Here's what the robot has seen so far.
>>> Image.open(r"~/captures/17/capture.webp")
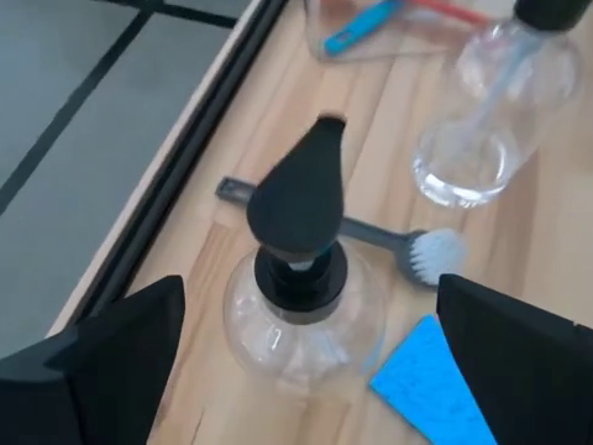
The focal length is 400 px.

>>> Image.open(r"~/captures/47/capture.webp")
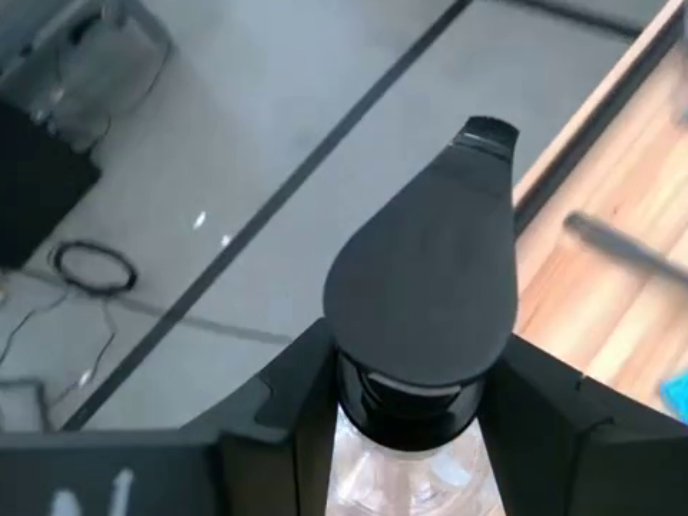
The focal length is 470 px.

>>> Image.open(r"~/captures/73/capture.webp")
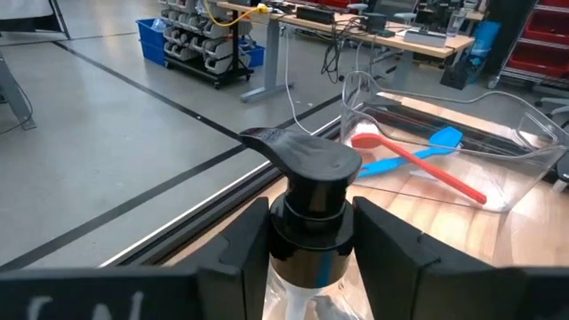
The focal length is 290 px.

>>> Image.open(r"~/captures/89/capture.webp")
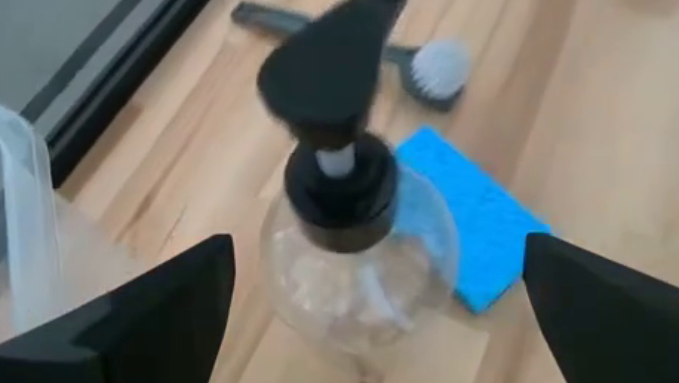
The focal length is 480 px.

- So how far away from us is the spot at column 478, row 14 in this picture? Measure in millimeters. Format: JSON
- {"answer_mm": 361}
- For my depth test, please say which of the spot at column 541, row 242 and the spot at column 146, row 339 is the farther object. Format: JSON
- {"answer": "spot at column 541, row 242"}
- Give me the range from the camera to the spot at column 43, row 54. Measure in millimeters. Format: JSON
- {"answer_mm": 1557}
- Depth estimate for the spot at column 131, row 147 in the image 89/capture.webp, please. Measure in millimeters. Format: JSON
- {"answer_mm": 338}
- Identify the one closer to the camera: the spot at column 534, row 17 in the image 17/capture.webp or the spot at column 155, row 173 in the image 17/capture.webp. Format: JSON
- {"answer": "spot at column 534, row 17 in the image 17/capture.webp"}
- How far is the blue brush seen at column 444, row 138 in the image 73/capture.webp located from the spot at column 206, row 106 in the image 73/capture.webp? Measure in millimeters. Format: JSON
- {"answer_mm": 2283}
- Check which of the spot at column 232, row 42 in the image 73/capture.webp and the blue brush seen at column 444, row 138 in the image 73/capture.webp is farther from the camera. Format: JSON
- {"answer": "spot at column 232, row 42 in the image 73/capture.webp"}
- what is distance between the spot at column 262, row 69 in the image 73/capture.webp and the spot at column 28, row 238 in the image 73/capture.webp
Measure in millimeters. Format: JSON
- {"answer_mm": 2635}
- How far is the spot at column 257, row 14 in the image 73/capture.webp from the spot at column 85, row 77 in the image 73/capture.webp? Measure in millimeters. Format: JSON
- {"answer_mm": 1817}
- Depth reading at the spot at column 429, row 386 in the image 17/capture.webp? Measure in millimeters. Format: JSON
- {"answer_mm": 252}
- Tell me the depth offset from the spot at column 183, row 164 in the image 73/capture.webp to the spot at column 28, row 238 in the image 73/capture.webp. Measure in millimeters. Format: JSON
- {"answer_mm": -534}
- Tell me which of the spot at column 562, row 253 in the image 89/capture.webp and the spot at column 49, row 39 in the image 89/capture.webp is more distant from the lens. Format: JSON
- {"answer": "spot at column 49, row 39 in the image 89/capture.webp"}
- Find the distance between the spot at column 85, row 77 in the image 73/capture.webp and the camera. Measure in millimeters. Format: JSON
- {"answer_mm": 2726}
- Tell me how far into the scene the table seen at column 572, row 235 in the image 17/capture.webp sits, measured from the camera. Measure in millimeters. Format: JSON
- {"answer_mm": 310}
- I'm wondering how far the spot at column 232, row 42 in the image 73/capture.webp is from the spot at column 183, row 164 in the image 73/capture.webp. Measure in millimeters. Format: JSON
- {"answer_mm": 1459}
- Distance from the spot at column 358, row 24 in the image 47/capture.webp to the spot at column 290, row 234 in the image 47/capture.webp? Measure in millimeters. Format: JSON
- {"answer_mm": 1025}
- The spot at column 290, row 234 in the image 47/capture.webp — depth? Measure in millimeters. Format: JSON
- {"answer_mm": 1694}
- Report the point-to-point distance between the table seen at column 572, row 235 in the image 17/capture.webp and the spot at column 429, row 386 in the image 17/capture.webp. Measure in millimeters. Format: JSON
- {"answer_mm": 167}
